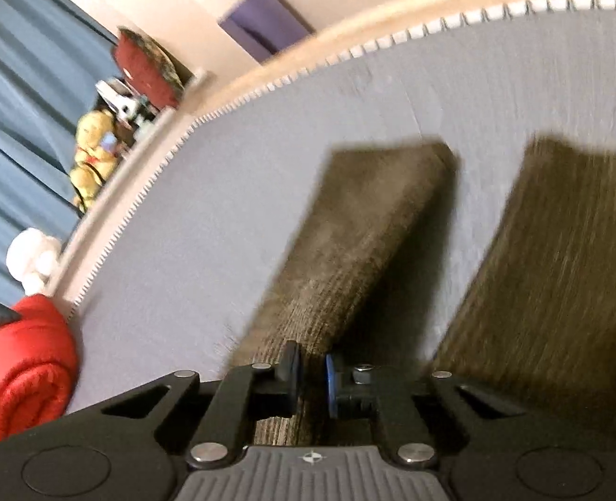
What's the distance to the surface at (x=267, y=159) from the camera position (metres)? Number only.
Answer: 0.531
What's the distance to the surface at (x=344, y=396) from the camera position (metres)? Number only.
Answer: 0.082
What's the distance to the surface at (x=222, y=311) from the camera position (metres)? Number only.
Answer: 0.370
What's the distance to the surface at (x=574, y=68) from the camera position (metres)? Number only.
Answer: 0.207
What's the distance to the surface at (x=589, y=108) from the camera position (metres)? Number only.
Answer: 0.183
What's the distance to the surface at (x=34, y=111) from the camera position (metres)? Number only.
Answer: 1.338
